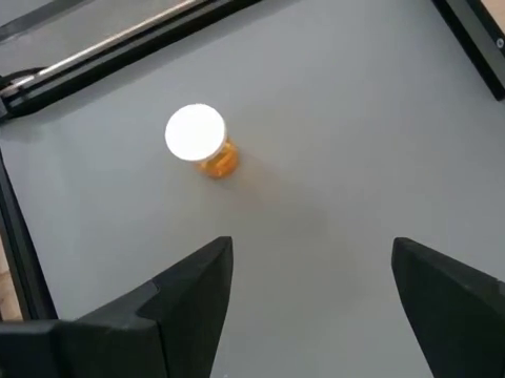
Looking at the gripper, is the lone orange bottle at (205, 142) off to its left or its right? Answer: left
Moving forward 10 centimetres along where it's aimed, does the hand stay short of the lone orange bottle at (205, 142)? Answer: yep
